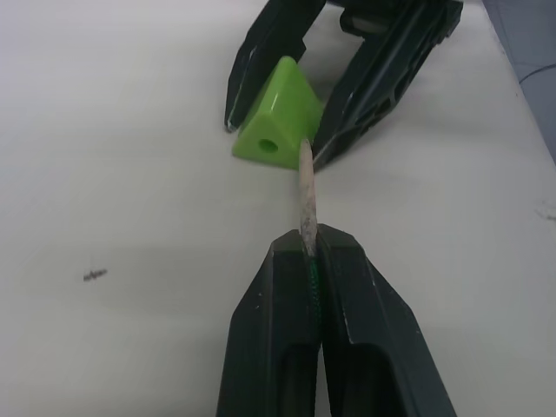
<question>Tell me how far into the scene pixel (252,69) sits, measured from the camera. In millimetres, please.</question>
<answer>About 134 millimeters.</answer>
<question>What's the range from the camera to pixel (135,317) (millimetres)?</question>
<answer>103 millimeters or so.</answer>
<question>Could you estimate how far pixel (321,112) is from the camera (millimetres)?</question>
<answer>Depth: 138 millimeters.</answer>
<question>Judging from the image, how far is pixel (195,287) from pixel (100,379) (millimetres)?</question>
<answer>approx 35 millimeters</answer>
<question>From where this photo was taken, how far away is pixel (100,379) (millimetres)?</question>
<answer>94 millimeters or so.</answer>
<question>Can you tell how far pixel (395,318) is from the camera (millimetres)?</question>
<answer>It's about 62 millimeters away.</answer>
